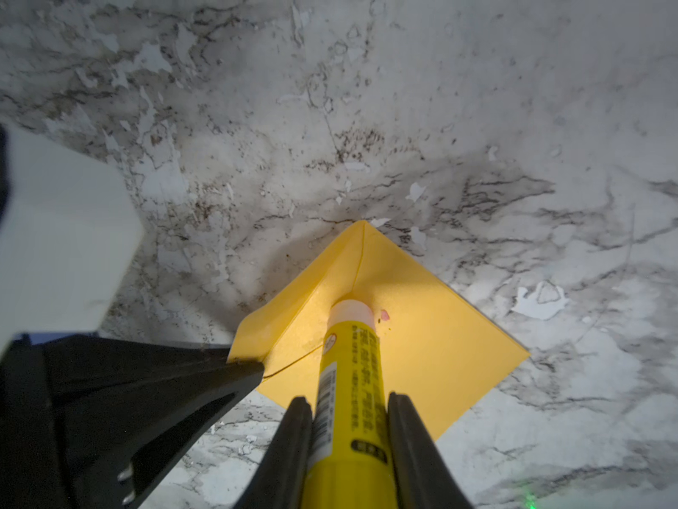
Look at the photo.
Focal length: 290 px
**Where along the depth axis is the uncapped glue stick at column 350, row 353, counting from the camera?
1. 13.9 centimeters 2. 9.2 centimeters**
2

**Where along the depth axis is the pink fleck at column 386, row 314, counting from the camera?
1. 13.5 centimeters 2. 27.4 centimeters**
1

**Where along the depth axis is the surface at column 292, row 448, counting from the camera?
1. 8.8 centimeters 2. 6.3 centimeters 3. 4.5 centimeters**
2

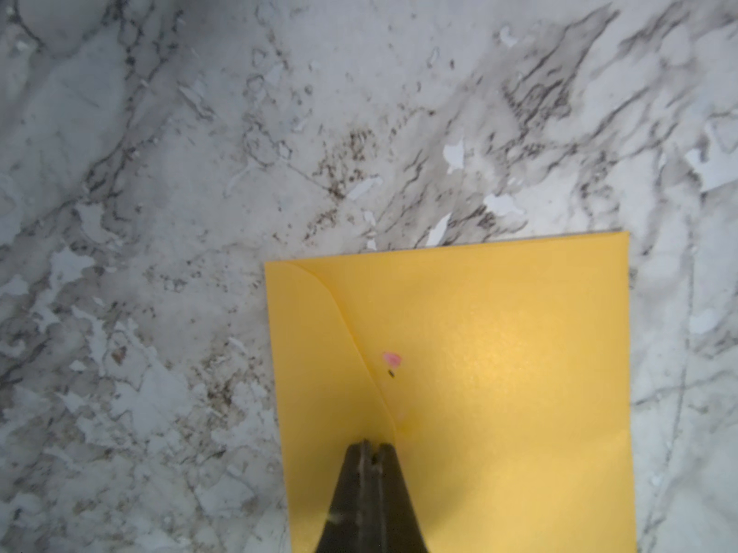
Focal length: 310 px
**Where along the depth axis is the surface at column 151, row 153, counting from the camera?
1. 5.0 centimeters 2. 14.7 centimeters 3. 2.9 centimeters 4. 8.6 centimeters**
4

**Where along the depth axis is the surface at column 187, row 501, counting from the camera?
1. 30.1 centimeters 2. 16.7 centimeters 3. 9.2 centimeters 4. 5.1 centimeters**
3

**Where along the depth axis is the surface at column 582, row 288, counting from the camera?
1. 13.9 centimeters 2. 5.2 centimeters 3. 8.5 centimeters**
3

